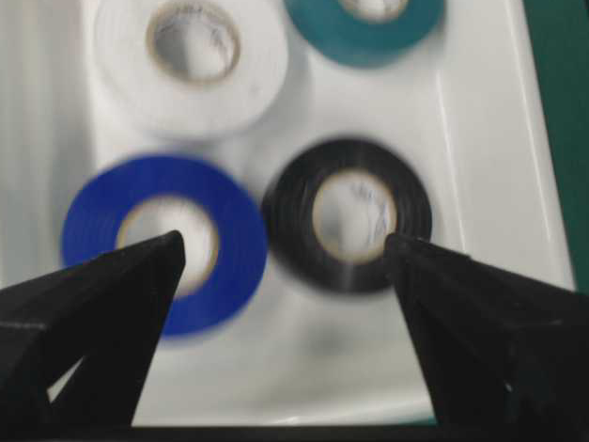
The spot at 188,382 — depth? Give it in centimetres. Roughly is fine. 24
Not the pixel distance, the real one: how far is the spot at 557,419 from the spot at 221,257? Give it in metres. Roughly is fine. 0.17
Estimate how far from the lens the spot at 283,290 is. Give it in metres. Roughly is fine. 0.26
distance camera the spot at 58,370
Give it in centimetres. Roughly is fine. 9
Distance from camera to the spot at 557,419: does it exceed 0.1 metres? no
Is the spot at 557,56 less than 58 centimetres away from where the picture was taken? yes
